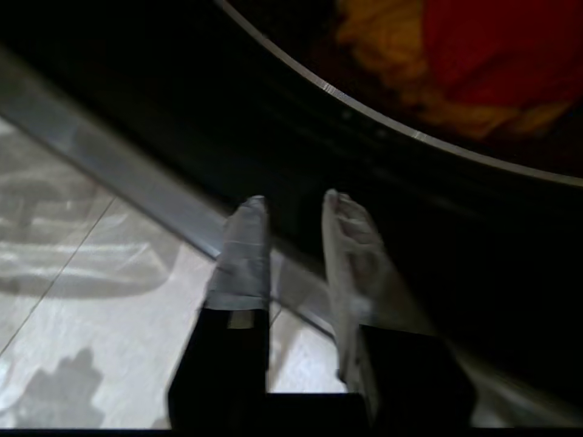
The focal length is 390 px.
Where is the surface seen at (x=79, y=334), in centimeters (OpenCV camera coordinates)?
(-33.7, 18.5, 59.9)

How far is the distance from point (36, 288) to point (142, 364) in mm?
230

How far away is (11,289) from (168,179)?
1.780ft

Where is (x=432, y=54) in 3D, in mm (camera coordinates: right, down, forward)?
(89, -104, 254)

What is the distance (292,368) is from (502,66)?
45.7cm

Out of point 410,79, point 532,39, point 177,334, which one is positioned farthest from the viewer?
point 177,334

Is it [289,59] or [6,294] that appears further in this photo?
[6,294]

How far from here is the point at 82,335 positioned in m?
0.598

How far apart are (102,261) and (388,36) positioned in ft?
1.795

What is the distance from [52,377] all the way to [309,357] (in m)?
0.408

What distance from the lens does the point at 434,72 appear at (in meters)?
0.257

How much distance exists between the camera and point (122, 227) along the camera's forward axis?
629 millimetres

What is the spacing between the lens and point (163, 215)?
11.45 inches

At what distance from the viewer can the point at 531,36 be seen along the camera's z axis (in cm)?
22.2

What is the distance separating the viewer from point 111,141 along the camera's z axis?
264 mm

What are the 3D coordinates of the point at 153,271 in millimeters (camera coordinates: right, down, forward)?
(-218, 84, 608)

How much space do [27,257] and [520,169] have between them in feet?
2.358

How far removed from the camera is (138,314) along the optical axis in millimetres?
595

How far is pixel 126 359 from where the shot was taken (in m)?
0.582

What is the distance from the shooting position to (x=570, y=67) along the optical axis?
0.759 ft

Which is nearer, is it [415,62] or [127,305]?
[415,62]

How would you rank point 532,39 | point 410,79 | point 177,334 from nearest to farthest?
point 532,39 < point 410,79 < point 177,334

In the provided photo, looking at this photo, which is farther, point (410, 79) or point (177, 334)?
point (177, 334)
